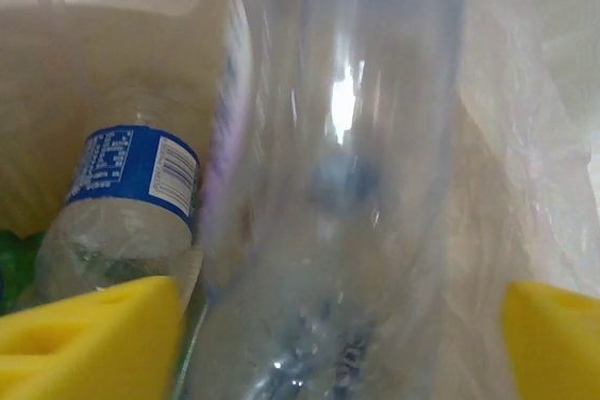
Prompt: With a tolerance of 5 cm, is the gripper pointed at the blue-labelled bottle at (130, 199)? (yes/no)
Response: No

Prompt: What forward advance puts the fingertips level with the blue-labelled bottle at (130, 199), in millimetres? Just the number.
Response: 79

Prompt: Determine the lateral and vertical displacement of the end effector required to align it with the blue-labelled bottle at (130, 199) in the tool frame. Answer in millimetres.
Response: left 91, then down 26

